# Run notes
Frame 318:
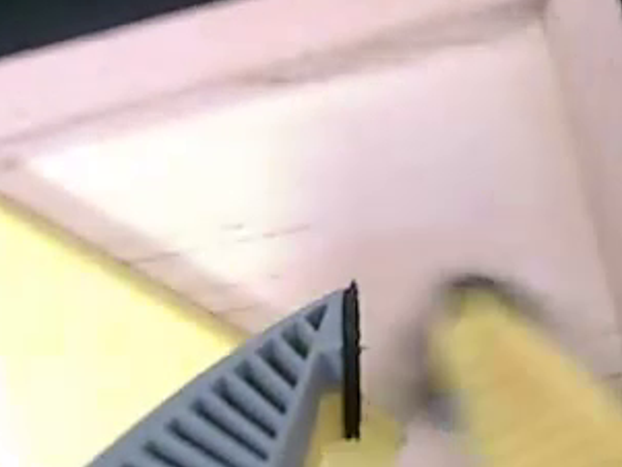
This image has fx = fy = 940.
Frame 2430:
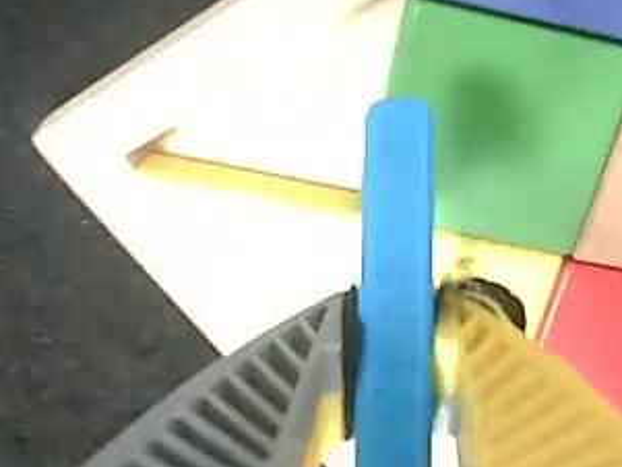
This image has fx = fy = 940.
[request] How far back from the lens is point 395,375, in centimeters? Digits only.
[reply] 11.8
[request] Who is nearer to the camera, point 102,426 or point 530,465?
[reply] point 530,465
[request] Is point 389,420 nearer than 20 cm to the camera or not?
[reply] Yes.
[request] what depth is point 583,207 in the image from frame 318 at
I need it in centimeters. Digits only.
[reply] 13.5
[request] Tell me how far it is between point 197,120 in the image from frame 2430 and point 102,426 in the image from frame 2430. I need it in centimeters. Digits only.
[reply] 7.0
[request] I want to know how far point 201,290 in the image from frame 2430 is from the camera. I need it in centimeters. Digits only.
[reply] 15.9
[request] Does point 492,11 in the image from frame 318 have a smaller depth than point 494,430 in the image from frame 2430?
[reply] No.
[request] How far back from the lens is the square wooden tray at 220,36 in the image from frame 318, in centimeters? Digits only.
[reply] 12.9
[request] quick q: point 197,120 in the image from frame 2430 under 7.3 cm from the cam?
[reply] No.
